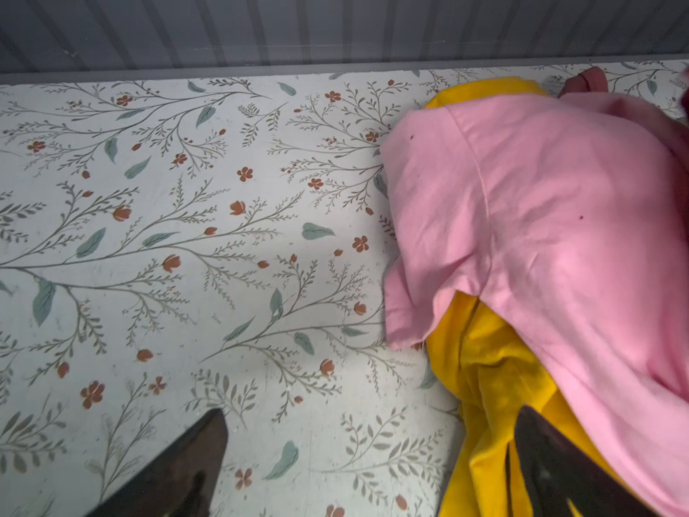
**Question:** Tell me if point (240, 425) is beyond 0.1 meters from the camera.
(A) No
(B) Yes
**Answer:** (B)

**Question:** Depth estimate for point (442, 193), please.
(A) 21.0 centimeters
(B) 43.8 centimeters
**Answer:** (A)

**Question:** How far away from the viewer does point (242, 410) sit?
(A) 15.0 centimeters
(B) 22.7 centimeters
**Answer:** (B)

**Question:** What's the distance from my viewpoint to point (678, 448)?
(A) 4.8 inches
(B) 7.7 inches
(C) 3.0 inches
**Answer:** (A)

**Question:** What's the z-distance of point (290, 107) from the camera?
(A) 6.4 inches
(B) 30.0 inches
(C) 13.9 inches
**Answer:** (C)

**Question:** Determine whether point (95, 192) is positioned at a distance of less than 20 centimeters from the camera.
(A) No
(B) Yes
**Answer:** (A)

